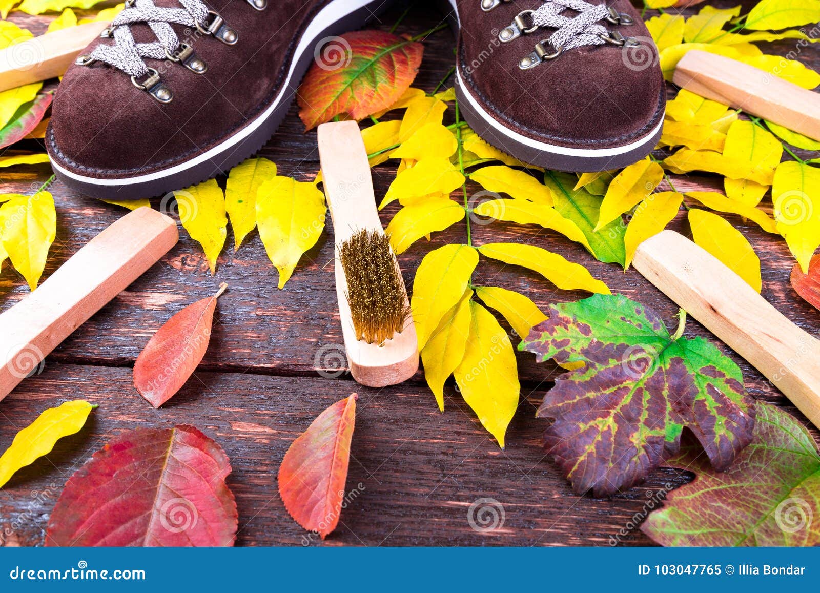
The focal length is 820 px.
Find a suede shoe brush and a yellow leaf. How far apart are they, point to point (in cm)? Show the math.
Suede shoe brush: pixel (365, 266), depth ≈ 34.7 cm
Yellow leaf: pixel (490, 372), depth ≈ 33.1 cm
Difference across the image ≈ 6.7 cm
Depth difference = 34.7 − 33.1 = 1.6 cm
Total distance = √(difference across the image² + depth difference²) = √(6.7² + 1.6²) = 6.9 cm
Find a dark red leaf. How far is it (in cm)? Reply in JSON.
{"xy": [147, 494], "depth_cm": 30.1}
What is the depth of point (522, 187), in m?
0.393
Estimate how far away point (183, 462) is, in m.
0.311
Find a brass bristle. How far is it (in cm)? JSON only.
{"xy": [373, 287], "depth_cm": 33.4}
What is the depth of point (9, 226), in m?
0.372
